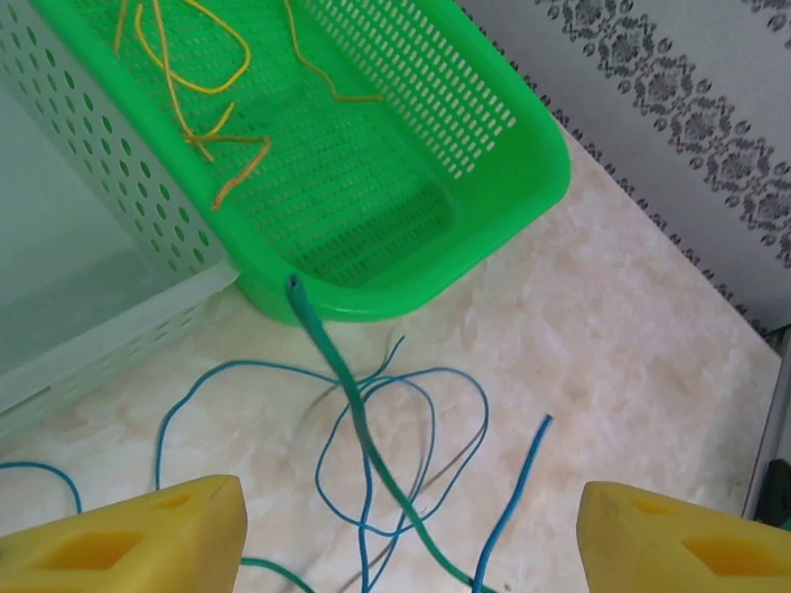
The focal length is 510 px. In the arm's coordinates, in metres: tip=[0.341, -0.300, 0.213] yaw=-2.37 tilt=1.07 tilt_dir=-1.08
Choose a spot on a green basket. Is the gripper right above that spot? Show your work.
Green basket: pixel (392, 157)
Going straight down, the gripper lands at: (229, 577)
Gap right in the image ~ 0.069 m
Gap up in the image ~ 0.306 m
Image right, in the arm's axes = (cos(yaw), sin(yaw)) = (cos(-2.37), sin(-2.37)) = (-0.717, -0.697)
Image up, in the arm's axes = (-sin(yaw), cos(yaw)) = (0.697, -0.717)
Move = gap right * image right + gap up * image up = 0.069 * (-0.717, -0.697) + 0.306 * (0.697, -0.717) = (0.164, -0.267) m
Goal = tip + move = (0.341, -0.300) + (0.164, -0.267) = (0.505, -0.567) m
Length of the move = sqrt(0.164**2 + (-0.267)**2) = 0.313 m
Lined up (within 0.02 m)? 0.313 >= 0.02, so no
